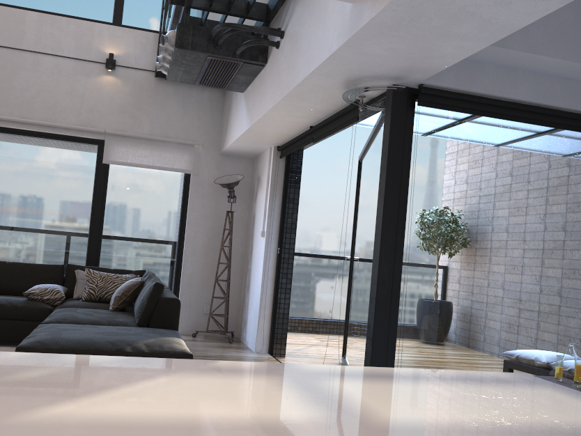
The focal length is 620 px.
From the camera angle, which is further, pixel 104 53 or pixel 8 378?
pixel 104 53

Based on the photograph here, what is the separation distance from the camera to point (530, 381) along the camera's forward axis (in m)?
1.62

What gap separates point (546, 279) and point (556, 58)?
1.38m

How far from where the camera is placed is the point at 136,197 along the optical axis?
6838mm

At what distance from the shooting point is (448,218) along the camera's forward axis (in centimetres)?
380

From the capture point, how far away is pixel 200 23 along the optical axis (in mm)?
5291

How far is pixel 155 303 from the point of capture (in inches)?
182

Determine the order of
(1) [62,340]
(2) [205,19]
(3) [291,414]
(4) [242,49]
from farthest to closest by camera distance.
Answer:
(2) [205,19] > (4) [242,49] > (1) [62,340] > (3) [291,414]

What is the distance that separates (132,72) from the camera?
679cm

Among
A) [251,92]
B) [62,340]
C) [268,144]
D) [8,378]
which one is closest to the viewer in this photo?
[8,378]

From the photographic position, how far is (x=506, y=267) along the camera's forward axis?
3898 mm

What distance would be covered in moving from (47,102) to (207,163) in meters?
1.79

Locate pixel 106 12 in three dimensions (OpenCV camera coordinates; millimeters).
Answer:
(-2020, -2248, 6808)

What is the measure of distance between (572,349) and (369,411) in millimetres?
3367

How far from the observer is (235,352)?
235 inches

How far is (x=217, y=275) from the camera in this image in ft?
22.1

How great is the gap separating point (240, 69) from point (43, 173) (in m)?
2.79

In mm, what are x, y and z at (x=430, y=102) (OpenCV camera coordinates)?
(836, -690, 3686)

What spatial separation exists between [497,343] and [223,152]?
390cm

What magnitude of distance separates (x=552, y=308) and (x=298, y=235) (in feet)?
133

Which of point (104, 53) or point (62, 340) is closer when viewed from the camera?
point (62, 340)

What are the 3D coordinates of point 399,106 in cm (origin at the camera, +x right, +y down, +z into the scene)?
(65, -66, 370)
